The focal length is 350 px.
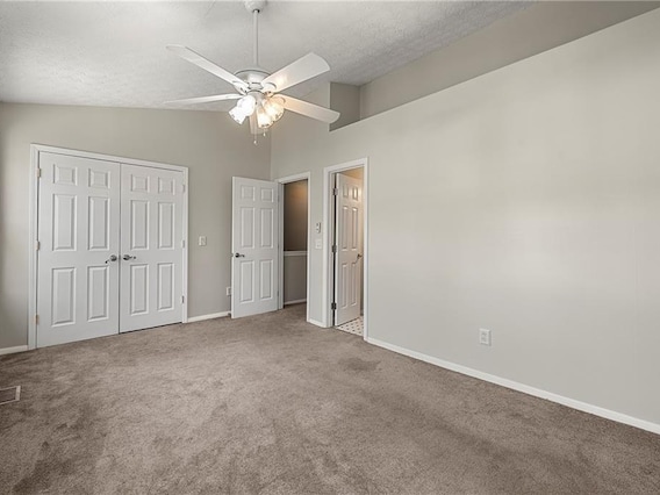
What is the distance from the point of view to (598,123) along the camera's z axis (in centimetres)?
236

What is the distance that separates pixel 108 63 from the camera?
289 cm

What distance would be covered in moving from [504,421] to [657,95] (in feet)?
7.17

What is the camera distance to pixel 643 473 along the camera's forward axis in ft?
5.84

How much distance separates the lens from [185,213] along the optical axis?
4.49 meters

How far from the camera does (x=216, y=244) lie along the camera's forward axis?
15.9 ft

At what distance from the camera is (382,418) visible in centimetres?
224

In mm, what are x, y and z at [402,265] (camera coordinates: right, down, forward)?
(730, 182, 3557)

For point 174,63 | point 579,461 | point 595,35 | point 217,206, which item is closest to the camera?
point 579,461

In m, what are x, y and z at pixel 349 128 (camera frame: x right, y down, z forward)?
(0.22, -1.40, 4.09)

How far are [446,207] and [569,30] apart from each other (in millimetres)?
1723

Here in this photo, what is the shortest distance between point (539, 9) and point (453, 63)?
81cm

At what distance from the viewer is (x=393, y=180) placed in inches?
143

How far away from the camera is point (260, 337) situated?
3.97 metres

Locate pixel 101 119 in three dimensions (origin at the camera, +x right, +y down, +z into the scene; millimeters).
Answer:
(-2569, -1442, 3816)

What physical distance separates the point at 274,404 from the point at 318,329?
1963mm

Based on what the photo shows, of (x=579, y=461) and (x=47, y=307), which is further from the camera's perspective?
(x=47, y=307)

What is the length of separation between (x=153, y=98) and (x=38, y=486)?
3579 millimetres

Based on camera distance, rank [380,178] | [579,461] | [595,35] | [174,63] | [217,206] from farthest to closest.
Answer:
[217,206] > [380,178] > [174,63] > [595,35] > [579,461]

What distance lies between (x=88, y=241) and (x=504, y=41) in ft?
15.4

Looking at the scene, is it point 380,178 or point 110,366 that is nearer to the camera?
point 110,366

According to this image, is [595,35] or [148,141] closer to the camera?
[595,35]

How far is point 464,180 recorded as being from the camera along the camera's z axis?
10.0 feet
